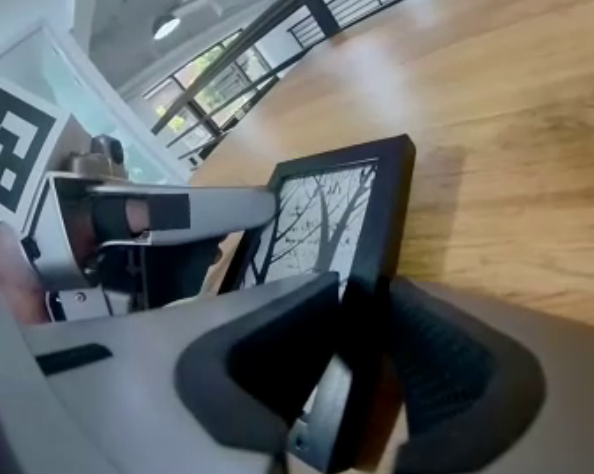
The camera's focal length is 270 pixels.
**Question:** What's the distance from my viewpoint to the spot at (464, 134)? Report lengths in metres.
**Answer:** About 0.135 m from the camera.

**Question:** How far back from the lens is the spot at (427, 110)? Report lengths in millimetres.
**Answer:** 173 mm from the camera.

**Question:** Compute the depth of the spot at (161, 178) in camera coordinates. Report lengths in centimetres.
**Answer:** Looks like 246.5 cm.

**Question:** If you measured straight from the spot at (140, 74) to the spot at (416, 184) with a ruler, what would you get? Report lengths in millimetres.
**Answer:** My estimate is 5410 mm.

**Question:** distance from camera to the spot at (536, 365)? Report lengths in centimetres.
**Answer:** Depth: 4.7 cm.

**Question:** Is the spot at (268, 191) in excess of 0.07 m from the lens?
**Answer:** Yes.

